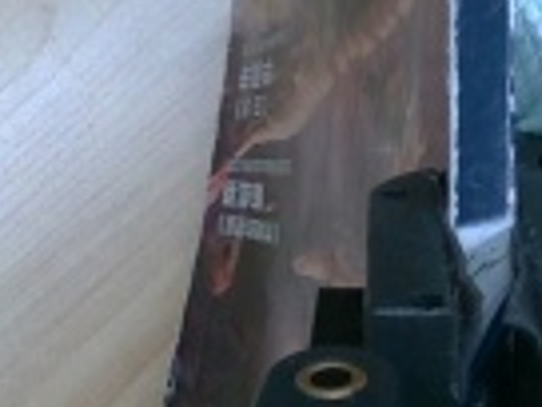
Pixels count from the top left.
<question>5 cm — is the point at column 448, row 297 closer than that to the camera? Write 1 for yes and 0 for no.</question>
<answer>0</answer>
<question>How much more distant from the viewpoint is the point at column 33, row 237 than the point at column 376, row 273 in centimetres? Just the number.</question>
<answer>20.6</answer>
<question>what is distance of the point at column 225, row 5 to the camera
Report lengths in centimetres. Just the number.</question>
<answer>31.4</answer>
